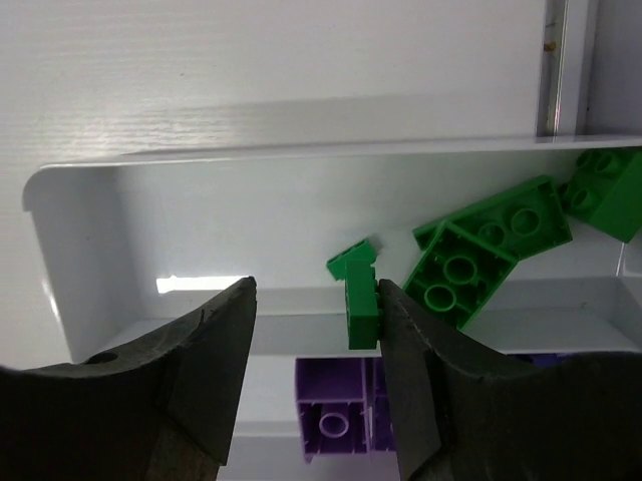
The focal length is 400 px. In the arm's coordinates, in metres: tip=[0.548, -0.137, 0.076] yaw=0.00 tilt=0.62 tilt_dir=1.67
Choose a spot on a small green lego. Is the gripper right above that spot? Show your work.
Small green lego: at (361, 301)
Where the gripper would land: (327, 249)
Error right in the image: about 0.018 m
Error up in the image: about 0.002 m
Image right, in the arm's axes = (cos(yaw), sin(yaw)) = (cos(0.00), sin(0.00)) = (1.000, 0.000)
Image up, in the arm's axes = (-sin(yaw), cos(yaw)) = (0.000, 1.000)
Move = error right * image right + error up * image up = 0.018 * (1.000, 0.000) + 0.002 * (0.000, 1.000) = (0.018, 0.002) m
Target = tip + move = (0.548, -0.137) + (0.018, 0.002) = (0.566, -0.135) m
Length of the move = sqrt(0.018^2 + 0.002^2) = 0.018 m
Lined up (within 0.02 m)? 0.018 < 0.02, so yes
